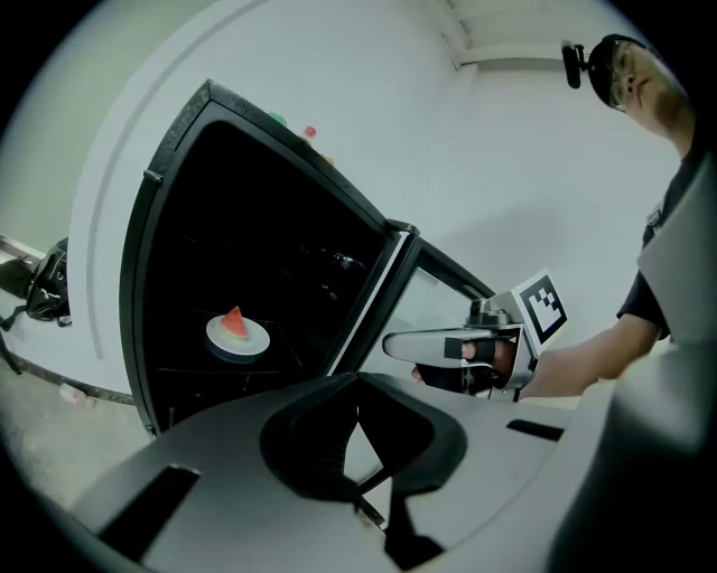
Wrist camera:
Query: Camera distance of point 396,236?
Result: 32.3 cm
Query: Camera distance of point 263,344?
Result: 40.7 cm
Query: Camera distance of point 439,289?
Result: 37.9 cm
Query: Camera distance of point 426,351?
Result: 14.3 cm
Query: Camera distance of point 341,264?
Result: 39.5 cm
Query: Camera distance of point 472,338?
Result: 13.2 cm
